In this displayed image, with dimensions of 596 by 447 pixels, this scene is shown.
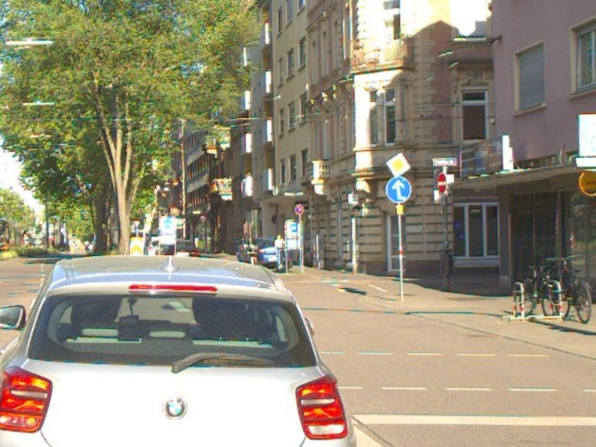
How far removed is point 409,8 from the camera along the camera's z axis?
167 ft

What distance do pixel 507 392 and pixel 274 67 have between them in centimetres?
6351

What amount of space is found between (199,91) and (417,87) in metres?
15.8

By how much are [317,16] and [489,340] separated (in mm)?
43881

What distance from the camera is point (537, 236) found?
33711 millimetres

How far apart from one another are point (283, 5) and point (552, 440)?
6346cm

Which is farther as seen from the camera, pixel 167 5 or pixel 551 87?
pixel 167 5

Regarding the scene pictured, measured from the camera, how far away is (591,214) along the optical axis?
30.3m

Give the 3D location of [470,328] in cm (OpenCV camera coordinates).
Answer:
(299, 176, 2275)

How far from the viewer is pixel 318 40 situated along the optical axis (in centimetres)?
6223

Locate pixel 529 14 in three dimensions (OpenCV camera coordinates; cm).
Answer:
(591, -513, 3371)

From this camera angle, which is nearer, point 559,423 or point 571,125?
point 559,423

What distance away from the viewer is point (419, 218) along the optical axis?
166 feet

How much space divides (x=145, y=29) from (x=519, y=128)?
34344mm

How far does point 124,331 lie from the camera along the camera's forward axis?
5.88m

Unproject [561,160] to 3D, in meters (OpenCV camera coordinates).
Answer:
(6.33, -1.44, 31.88)

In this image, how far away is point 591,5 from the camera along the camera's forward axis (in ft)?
97.9

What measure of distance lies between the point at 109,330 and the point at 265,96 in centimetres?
7327

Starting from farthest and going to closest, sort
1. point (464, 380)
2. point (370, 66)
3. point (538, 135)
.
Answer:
point (370, 66) > point (538, 135) > point (464, 380)

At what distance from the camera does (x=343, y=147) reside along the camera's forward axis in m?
56.0

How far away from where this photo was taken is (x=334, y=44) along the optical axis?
58322 millimetres

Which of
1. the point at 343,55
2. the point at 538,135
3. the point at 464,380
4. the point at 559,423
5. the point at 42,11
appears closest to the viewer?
the point at 559,423

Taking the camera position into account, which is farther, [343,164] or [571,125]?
[343,164]
